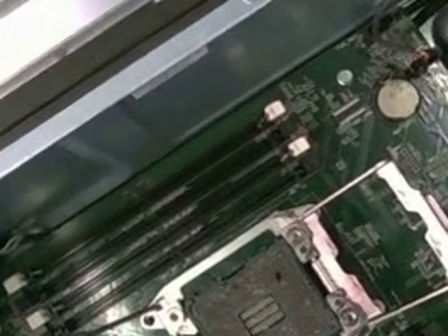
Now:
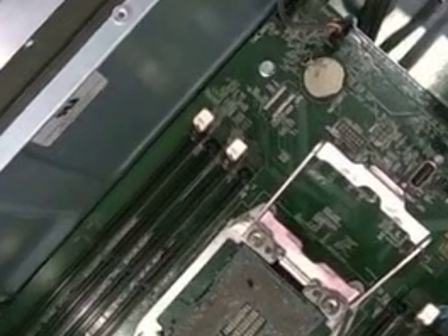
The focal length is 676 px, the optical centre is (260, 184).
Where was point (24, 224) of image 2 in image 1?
[82, 166]
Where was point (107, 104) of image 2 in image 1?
[196, 73]
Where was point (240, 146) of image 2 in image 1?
[303, 144]
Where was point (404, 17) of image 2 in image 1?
out of view
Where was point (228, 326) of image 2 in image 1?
[246, 312]
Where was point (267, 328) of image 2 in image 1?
[284, 323]
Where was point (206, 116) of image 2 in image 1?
[278, 107]
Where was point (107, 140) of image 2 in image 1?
[184, 106]
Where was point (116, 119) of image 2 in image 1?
[199, 89]
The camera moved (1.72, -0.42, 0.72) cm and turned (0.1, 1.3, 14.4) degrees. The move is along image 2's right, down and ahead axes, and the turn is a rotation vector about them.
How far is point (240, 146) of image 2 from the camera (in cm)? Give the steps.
Match in image 1: (303, 144)
Lens distortion: small
Corrected for the turn = (303, 144) rotated by (-0.1, -1.3, -14.4) degrees = (277, 138)
Shift in x = 277 - 240 = 37 px
Pixels from centre = 277 - 260 = 17 px
Depth = (focal length * move right - pixels from centre * move ahead) / shift = (676 * 1.72 - 17 * 0.72) / 37 = (1162.72 - 12.24) / 37 = 1150.48 / 37 = 31.1 cm
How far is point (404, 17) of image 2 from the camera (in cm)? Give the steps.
Match in image 1: out of view, so can't triangulate
Estimated depth ~ 34.6 cm
